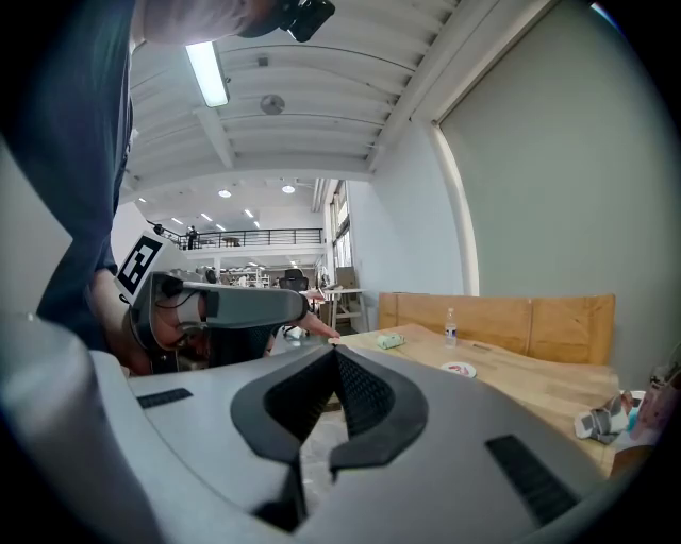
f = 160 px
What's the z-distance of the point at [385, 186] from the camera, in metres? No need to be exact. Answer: 1.9m
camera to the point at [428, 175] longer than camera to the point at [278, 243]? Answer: no
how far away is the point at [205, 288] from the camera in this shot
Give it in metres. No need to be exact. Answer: 0.1m
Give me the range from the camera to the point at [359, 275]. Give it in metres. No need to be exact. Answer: 3.1m
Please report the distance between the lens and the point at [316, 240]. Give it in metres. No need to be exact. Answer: 7.4m
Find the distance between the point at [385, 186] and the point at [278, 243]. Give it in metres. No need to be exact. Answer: 6.2m
